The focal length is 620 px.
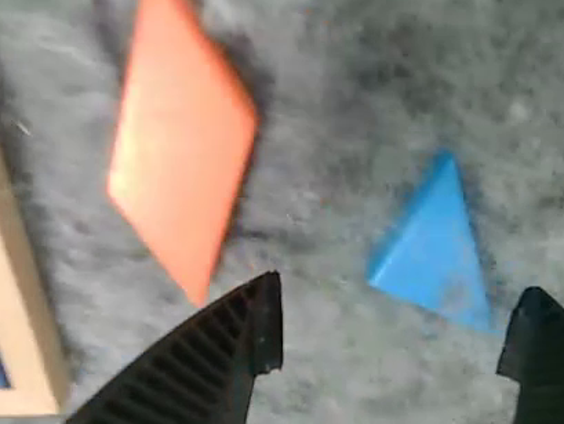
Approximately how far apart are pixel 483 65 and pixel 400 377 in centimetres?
8.5

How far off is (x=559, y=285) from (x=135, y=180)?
0.099 m

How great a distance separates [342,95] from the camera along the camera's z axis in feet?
0.405

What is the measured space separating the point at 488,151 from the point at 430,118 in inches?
0.59

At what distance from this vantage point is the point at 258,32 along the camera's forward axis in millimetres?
118

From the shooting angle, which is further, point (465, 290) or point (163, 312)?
point (163, 312)

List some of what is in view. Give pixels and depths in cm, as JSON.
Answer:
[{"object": "orange parallelogram", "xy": [179, 136], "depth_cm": 12.2}, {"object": "small light-blue triangle", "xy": [433, 246], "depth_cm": 13.1}]

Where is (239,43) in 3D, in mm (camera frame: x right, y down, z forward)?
(-8, -32, 120)

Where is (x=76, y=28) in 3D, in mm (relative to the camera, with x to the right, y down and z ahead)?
(-39, -35, 121)

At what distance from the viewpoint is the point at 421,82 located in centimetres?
12.1

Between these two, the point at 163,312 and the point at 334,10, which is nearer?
the point at 334,10

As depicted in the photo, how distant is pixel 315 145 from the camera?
0.426 ft

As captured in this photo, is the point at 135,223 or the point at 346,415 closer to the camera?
the point at 135,223

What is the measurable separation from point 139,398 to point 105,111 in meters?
0.061

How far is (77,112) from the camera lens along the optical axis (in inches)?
5.15

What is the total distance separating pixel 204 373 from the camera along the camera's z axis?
10.1 centimetres

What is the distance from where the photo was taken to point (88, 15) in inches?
4.72

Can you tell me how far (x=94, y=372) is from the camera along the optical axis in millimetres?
171
